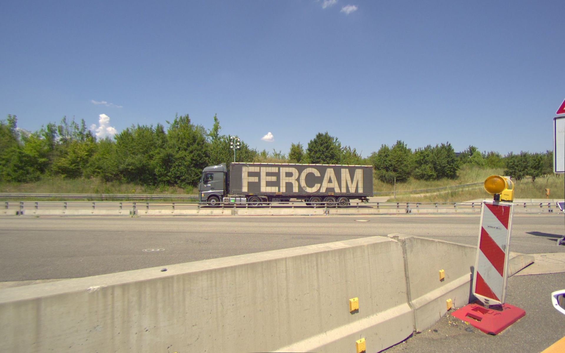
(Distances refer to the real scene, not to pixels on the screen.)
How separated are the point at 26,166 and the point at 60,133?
21.9 feet

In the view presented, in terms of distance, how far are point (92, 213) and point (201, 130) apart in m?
31.1

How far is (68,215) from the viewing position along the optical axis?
15.8 metres

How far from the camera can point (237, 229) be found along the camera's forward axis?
32.9 ft

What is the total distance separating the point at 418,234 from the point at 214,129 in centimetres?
4889

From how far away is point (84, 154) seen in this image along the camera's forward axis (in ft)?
130

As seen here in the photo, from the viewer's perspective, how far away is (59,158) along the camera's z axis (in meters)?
37.9

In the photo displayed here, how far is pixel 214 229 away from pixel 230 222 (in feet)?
6.81

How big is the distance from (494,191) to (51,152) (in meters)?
63.7

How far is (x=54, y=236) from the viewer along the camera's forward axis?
8188 millimetres

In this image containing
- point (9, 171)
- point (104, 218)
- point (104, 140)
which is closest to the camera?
point (104, 218)

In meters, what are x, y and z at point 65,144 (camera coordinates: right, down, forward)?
(-30.94, -4.68, 40.95)

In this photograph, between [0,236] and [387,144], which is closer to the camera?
[0,236]

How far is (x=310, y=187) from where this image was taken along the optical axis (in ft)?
89.4

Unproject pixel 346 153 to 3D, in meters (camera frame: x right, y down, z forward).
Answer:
(11.41, -4.52, 53.41)

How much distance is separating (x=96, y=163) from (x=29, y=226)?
32832mm

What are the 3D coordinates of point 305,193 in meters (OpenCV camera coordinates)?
(1.98, 1.37, 27.77)

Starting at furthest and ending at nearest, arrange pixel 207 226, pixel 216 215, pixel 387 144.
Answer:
pixel 387 144 → pixel 216 215 → pixel 207 226

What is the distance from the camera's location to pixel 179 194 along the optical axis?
3377cm

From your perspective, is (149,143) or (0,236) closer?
(0,236)

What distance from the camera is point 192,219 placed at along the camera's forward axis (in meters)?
13.5

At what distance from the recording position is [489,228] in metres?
3.24

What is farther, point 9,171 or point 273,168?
point 9,171
